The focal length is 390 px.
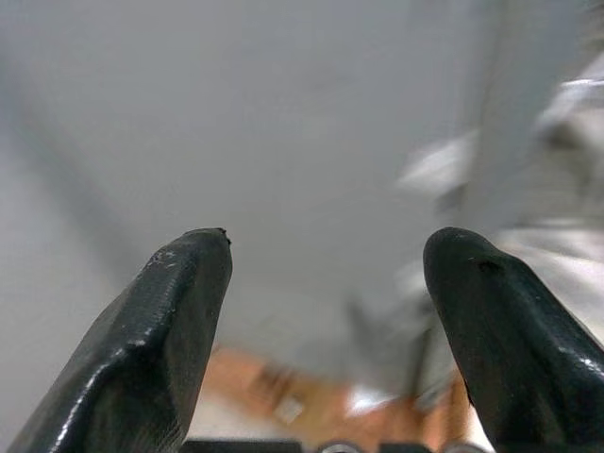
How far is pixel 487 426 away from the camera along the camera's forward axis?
7.2cm

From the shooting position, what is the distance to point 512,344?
64mm

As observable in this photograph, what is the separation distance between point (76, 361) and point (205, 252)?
31mm

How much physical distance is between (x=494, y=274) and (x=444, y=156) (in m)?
0.179

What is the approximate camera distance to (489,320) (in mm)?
71

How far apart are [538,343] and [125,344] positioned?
0.063m

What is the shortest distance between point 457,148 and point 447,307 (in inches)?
6.43

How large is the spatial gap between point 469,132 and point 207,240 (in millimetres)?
189

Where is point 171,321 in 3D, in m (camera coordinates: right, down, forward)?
(-0.022, 0.015, 0.062)

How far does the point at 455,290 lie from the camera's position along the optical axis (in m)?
0.085

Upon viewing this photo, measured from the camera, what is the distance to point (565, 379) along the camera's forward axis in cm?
5.5

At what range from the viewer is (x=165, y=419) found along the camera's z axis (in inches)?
2.52

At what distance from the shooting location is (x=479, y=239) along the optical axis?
87 mm

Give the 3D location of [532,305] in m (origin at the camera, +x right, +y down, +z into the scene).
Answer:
(0.038, 0.013, 0.064)

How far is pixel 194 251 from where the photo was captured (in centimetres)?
7.8

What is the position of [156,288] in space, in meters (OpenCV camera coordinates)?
(-0.026, 0.011, 0.066)

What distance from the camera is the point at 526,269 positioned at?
0.072 meters
